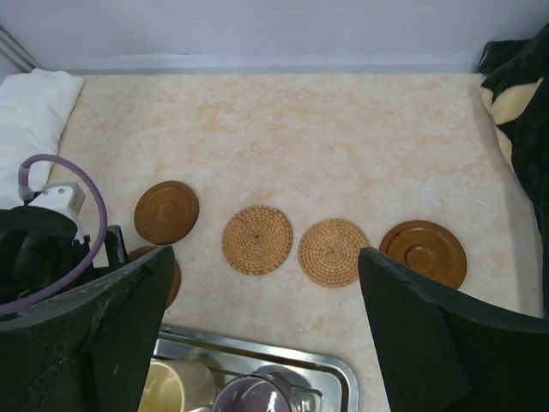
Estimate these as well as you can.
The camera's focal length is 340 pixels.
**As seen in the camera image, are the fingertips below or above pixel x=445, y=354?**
Above

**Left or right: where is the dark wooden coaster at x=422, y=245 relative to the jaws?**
Right

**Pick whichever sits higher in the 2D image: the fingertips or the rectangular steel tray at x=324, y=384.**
The fingertips

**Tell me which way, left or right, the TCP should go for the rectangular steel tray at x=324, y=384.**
Right

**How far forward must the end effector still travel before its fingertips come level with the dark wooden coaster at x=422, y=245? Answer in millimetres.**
Approx. 169 millimetres

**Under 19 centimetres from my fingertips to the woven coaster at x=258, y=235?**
No

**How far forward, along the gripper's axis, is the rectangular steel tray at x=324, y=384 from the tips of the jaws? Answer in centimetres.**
Approx. 1.8 centimetres

